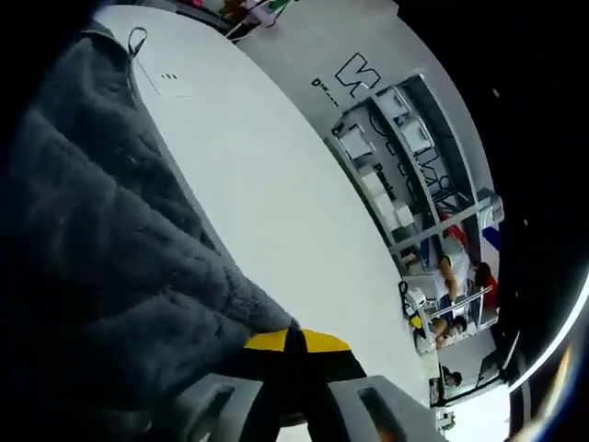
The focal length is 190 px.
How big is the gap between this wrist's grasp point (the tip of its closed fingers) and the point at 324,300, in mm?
70

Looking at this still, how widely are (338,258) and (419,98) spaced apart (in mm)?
2230

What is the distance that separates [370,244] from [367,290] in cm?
19.9

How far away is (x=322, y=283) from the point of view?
20.7 centimetres

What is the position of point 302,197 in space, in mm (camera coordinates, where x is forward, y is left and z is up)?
(262, -10, 54)

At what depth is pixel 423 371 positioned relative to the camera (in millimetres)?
596

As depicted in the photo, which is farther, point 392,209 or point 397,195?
point 397,195

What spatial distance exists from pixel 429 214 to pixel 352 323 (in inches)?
99.28

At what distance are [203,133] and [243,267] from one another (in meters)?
0.133

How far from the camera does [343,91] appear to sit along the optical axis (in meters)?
1.730

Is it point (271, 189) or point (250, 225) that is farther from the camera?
point (271, 189)

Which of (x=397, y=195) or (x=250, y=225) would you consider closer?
(x=250, y=225)

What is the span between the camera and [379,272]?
0.456 metres

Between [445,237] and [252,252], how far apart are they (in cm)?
287.8

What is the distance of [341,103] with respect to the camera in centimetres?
182.3

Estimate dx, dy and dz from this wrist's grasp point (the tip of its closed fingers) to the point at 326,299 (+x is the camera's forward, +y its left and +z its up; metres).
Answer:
(0.071, -0.022, -0.012)

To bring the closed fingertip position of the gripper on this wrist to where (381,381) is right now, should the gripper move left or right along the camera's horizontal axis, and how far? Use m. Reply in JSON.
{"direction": "right", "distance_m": 0.022}

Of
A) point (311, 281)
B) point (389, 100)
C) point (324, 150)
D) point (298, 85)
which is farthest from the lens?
point (298, 85)

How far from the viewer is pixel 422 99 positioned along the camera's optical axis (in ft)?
4.235

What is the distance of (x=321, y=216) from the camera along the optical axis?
28.9cm

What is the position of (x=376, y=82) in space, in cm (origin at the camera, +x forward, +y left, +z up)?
(155.3, -93.9, 177.9)

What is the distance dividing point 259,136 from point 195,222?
7.46 inches

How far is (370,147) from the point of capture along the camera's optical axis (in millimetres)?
1643

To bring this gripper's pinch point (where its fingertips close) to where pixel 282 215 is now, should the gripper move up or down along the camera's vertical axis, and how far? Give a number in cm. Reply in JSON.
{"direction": "up", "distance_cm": 7.7}

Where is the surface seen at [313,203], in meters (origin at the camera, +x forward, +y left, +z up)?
(0.287, -0.027, 0.051)

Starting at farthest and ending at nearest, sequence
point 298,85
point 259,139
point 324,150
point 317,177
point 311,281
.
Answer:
point 298,85 → point 324,150 → point 317,177 → point 259,139 → point 311,281

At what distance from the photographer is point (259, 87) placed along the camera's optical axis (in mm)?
372
